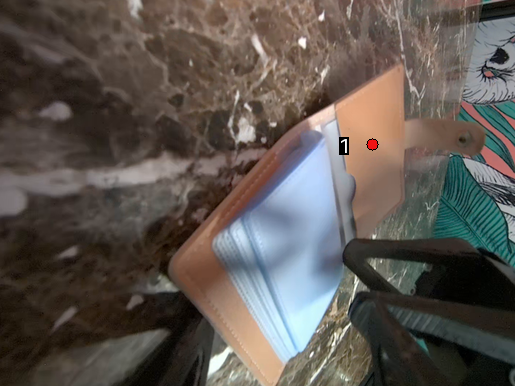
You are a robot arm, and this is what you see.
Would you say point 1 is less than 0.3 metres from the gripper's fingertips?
yes
